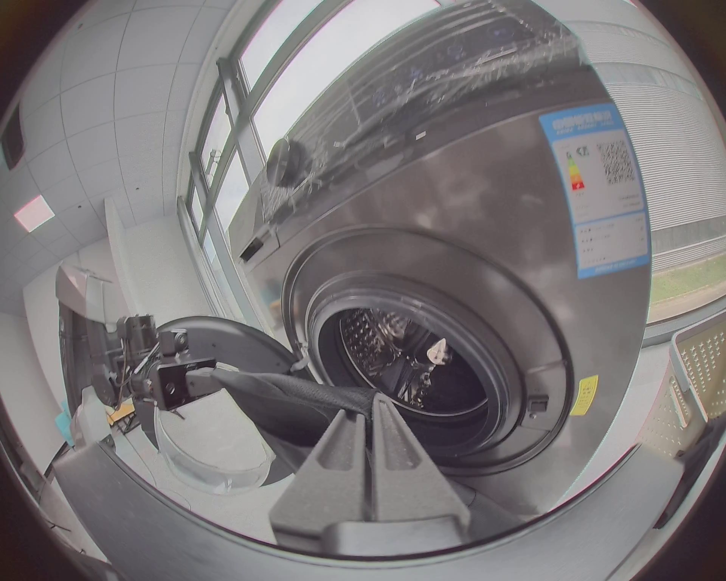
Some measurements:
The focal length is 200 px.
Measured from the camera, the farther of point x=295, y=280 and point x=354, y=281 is point x=295, y=280.
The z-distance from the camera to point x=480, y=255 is 134 mm.
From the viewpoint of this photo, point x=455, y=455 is 244 mm away.
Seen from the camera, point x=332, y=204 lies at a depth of 190 mm.
